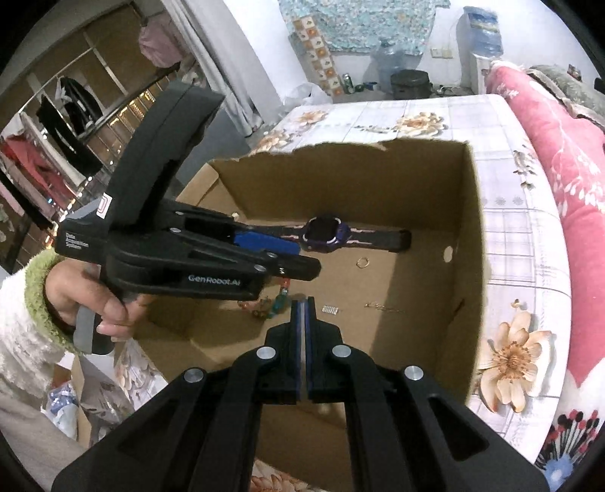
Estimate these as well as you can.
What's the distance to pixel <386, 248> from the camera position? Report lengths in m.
0.230 m.
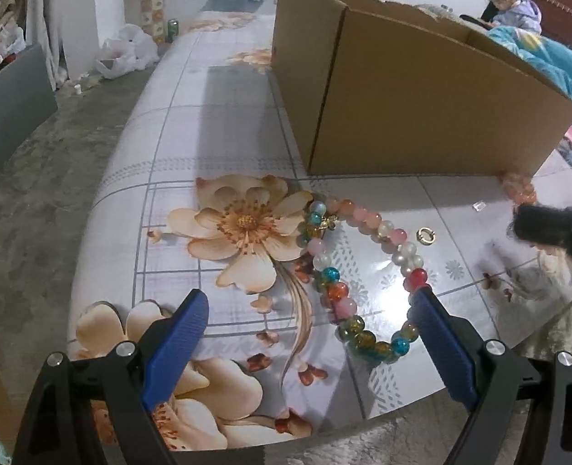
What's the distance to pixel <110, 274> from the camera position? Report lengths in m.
0.128 m.
